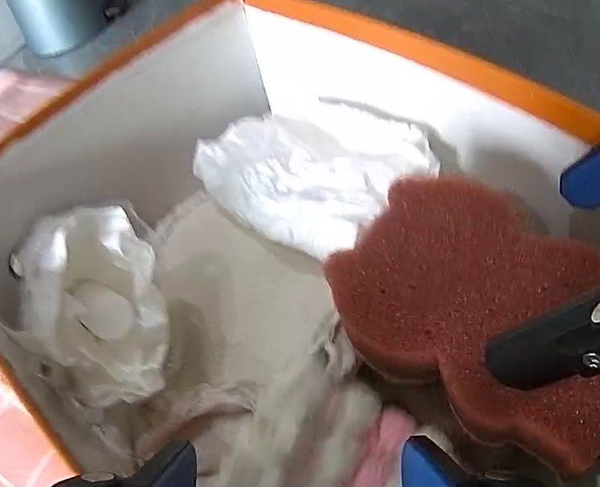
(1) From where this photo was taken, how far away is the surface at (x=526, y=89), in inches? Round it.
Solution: 8 inches
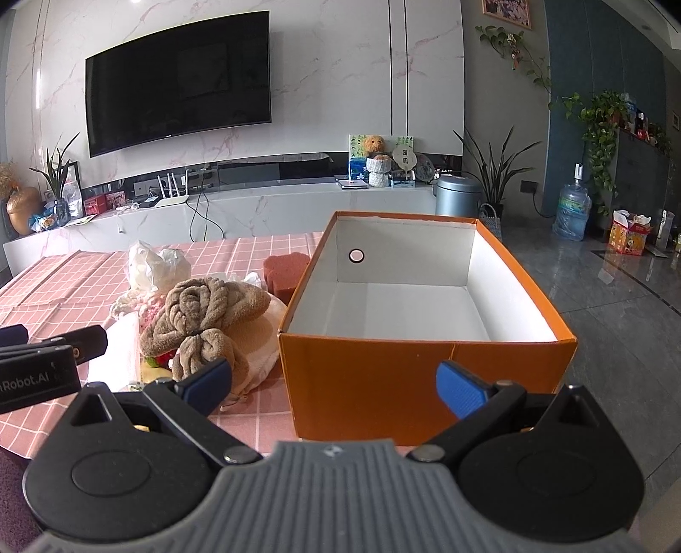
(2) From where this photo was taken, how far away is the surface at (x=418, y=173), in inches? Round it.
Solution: 69 inches
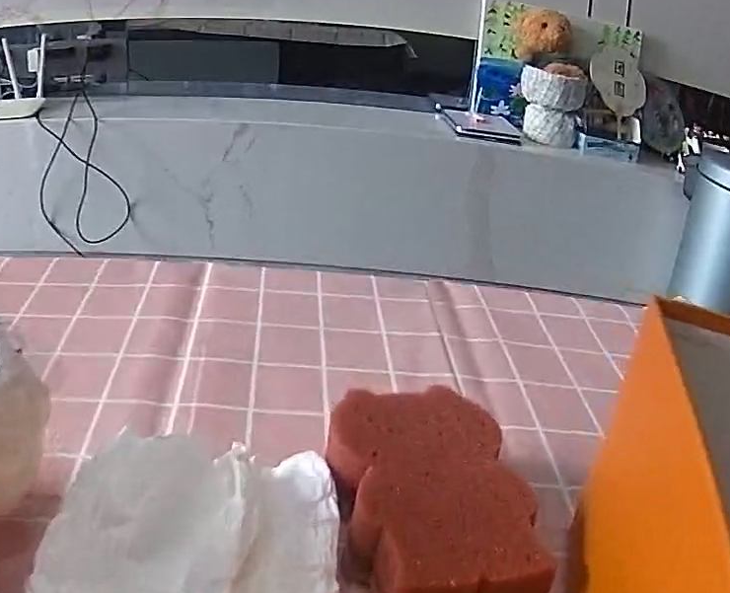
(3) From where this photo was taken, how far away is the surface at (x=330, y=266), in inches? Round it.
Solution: 61 inches
